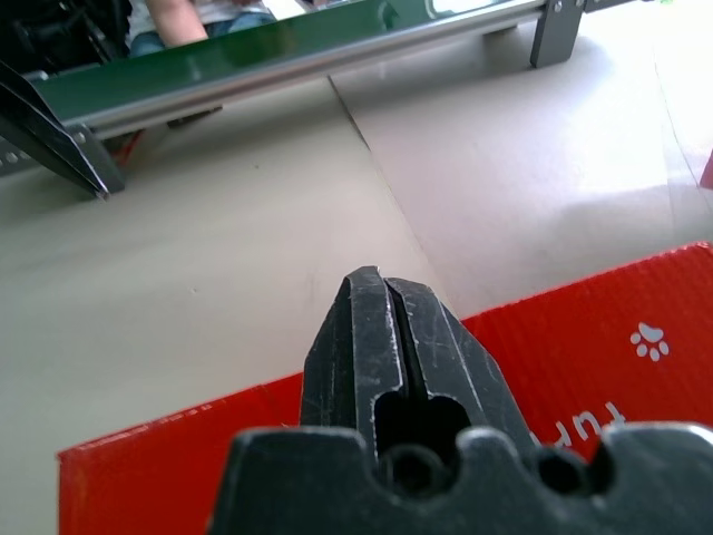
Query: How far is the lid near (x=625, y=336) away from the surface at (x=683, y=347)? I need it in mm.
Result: About 19 mm
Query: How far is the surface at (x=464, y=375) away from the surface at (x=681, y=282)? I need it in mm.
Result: About 121 mm
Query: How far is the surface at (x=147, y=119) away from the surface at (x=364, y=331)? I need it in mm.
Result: About 313 mm
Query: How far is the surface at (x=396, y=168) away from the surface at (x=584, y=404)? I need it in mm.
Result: About 259 mm
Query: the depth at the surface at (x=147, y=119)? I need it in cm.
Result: About 31.9 cm
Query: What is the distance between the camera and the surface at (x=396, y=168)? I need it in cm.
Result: About 35.7 cm
